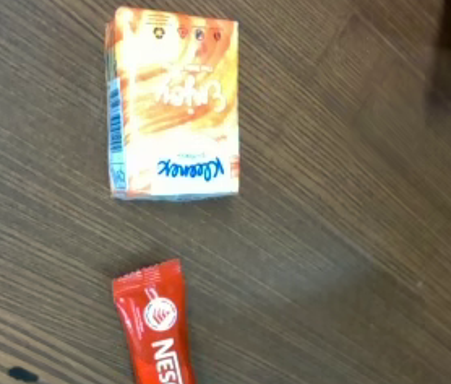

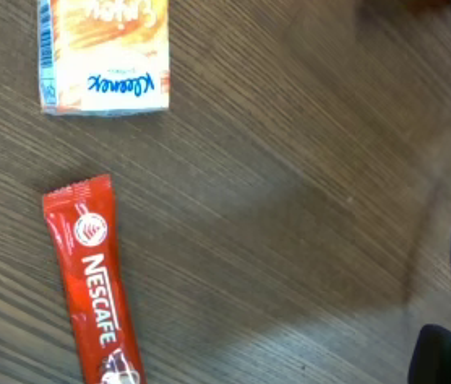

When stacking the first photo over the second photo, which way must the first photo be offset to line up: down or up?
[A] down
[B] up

B

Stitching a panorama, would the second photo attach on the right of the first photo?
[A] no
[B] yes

B

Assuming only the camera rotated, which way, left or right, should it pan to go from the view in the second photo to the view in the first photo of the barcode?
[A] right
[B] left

B

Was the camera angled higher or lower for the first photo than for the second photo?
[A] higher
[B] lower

A

